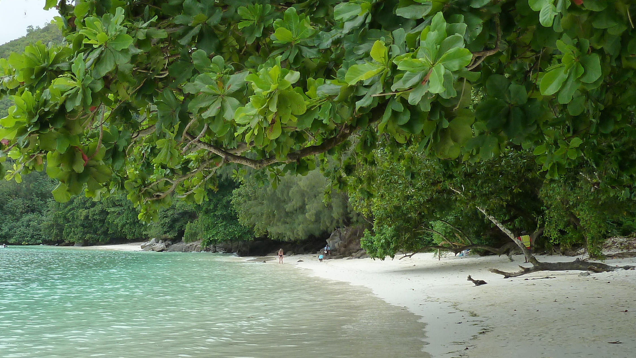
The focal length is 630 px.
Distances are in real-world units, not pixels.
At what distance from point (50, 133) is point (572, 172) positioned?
39.5 feet

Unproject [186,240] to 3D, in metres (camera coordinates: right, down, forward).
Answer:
(-12.46, 5.77, 58.24)

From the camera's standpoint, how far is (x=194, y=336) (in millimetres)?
10409

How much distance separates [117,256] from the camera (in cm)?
4795

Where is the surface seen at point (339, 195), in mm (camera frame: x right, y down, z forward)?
(1135, 978, 36645)

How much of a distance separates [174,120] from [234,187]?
4655 centimetres

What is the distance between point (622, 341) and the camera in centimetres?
825

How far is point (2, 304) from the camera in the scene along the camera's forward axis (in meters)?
15.7

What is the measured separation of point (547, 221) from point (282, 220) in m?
21.1

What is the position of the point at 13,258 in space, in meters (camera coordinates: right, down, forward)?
(-22.88, 5.88, 44.45)

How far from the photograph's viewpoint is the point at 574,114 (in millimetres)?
3191

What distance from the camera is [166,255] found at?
5222 centimetres

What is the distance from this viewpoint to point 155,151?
26.3 feet

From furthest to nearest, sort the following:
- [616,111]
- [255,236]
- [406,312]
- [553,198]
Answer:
[255,236] > [553,198] > [406,312] > [616,111]

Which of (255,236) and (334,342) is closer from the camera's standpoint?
(334,342)

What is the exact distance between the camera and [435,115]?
3.02 metres

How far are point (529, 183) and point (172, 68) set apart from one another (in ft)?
65.2

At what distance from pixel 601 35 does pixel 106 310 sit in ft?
43.7

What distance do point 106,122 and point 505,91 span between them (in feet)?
8.13

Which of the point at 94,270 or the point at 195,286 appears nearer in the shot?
the point at 195,286

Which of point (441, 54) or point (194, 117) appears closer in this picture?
point (441, 54)

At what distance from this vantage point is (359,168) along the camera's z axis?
10.8 metres

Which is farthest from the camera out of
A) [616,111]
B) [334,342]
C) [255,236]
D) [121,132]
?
[255,236]
